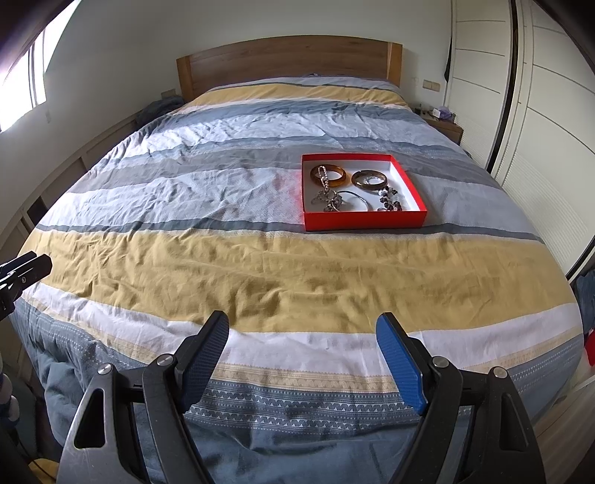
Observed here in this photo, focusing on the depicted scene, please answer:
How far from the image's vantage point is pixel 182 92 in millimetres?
1460

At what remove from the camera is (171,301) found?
0.885 ft

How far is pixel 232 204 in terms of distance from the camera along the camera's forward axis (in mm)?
414

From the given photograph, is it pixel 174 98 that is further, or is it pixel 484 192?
pixel 174 98

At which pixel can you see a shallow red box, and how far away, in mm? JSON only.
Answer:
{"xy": [366, 220], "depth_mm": 342}

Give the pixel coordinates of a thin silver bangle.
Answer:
(353, 197)

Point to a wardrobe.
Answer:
(540, 112)

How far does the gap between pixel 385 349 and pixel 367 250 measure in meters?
0.245

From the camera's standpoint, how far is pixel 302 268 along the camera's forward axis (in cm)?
30.8

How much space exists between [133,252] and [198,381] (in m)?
0.382

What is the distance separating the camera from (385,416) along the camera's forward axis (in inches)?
6.77

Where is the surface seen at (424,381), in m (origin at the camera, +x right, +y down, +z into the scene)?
(0.041, 0.043, 0.061)

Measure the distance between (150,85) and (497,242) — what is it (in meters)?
2.614

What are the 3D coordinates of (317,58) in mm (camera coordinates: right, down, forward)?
(115, -1510, 1296)

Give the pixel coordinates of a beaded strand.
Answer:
(389, 197)

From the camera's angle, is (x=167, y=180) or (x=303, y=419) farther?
(x=167, y=180)

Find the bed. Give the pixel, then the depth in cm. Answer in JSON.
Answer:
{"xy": [259, 268], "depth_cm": 31.0}

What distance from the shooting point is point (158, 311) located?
259 mm

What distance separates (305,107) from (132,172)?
0.840 meters

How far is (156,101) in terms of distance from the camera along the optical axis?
146.5cm

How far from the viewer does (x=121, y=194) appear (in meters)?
0.484
